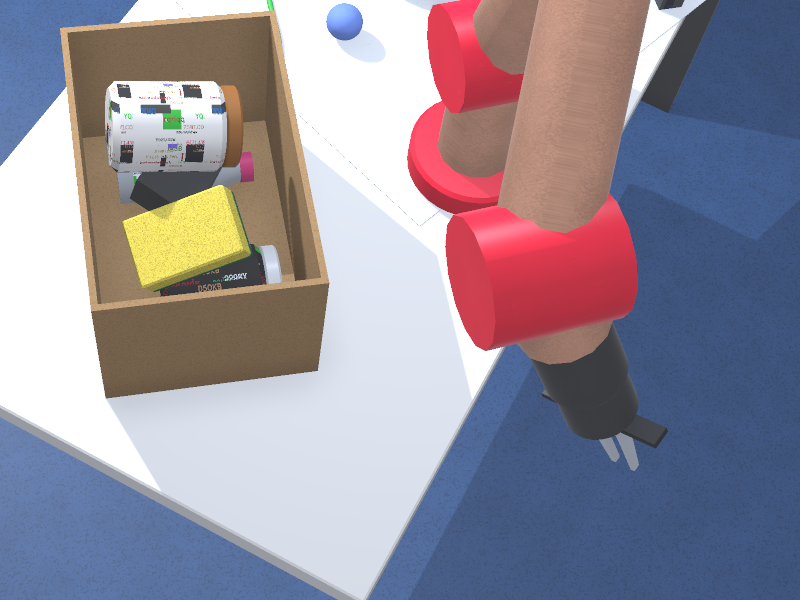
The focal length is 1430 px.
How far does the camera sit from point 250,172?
4.674 ft

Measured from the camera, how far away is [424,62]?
5.116 ft

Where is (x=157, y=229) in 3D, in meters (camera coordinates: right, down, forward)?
(-0.216, -0.063, 1.274)

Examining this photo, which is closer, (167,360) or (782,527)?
(167,360)

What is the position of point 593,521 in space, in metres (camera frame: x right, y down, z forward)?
(0.271, 0.310, 2.002)

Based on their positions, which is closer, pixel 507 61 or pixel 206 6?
pixel 507 61

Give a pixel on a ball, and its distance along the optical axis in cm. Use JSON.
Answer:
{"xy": [344, 21], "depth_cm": 152.9}

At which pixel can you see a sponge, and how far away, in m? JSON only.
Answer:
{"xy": [187, 238], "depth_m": 1.268}

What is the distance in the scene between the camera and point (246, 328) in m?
1.261

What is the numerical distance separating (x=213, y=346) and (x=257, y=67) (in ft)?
1.003

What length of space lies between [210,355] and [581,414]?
349mm

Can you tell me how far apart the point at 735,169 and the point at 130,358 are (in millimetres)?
1344

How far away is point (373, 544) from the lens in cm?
128.8

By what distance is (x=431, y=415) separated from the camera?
135.6 centimetres

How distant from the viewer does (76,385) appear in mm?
1331

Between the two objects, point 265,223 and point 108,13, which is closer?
point 265,223

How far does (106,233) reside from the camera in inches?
55.52

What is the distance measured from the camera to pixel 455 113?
1384 millimetres

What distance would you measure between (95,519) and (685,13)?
1.007 metres
